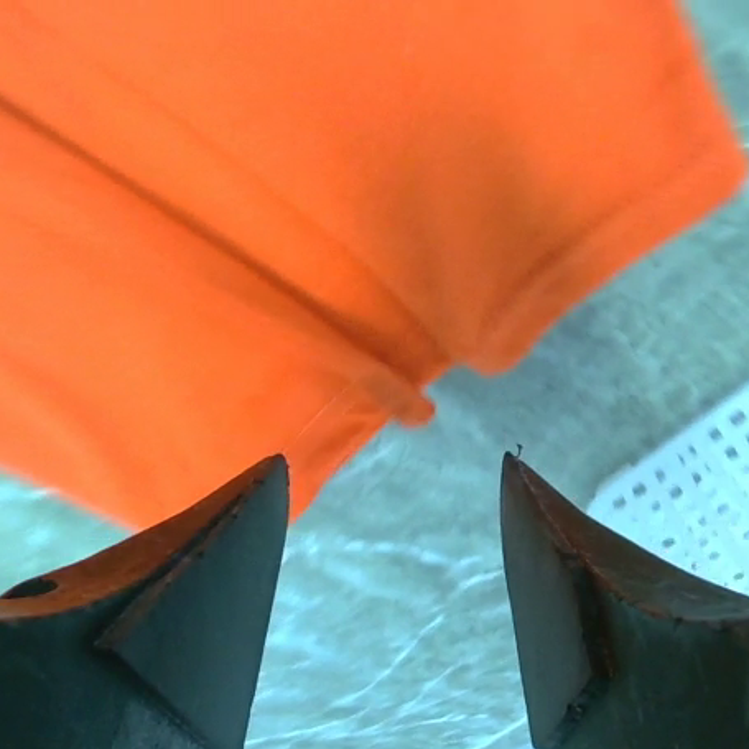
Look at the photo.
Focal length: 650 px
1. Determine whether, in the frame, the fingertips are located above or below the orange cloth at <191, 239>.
below
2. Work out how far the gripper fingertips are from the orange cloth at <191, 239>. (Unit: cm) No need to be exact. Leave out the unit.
8
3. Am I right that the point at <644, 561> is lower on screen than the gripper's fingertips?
yes
